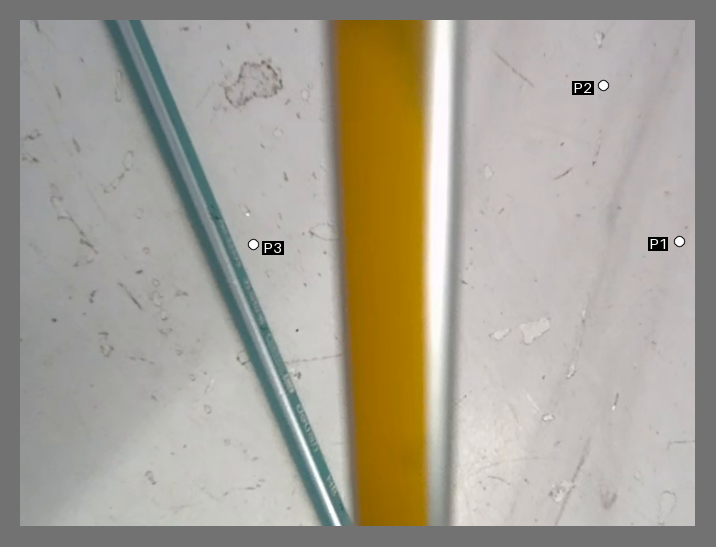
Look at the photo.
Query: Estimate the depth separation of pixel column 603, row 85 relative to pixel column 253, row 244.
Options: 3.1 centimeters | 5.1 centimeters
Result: 3.1 centimeters
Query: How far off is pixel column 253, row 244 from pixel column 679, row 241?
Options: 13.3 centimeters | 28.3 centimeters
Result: 13.3 centimeters
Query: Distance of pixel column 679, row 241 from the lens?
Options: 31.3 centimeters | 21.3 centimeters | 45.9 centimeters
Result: 21.3 centimeters
